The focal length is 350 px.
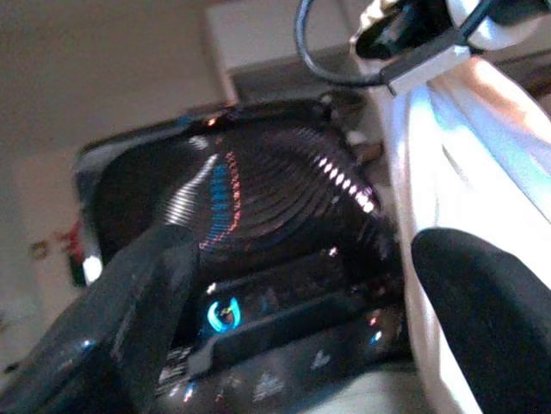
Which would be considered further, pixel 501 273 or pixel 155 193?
pixel 155 193

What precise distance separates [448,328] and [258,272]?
473 mm

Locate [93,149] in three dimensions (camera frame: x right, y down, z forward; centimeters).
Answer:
(-31.3, -10.2, 59.2)

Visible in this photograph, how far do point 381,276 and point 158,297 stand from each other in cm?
56.8

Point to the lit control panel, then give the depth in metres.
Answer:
(224,314), 0.540 metres

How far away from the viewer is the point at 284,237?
1.806ft

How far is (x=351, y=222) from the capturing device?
0.575 meters

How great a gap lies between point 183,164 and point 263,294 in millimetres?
250

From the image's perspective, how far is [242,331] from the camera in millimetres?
543

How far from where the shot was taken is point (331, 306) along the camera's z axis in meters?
0.578

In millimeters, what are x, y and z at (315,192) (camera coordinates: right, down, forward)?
(62, -28, 576)

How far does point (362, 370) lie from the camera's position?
59.3 centimetres

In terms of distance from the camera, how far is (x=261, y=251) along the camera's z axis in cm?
54.2

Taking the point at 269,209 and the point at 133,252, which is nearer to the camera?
the point at 133,252

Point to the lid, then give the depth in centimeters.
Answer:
(257, 189), 56.8 centimeters

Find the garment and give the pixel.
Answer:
(465,147)

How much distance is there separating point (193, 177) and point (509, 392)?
0.538 metres

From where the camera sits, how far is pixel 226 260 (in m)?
0.531

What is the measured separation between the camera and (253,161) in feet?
1.924

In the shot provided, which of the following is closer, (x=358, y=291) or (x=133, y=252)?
(x=133, y=252)
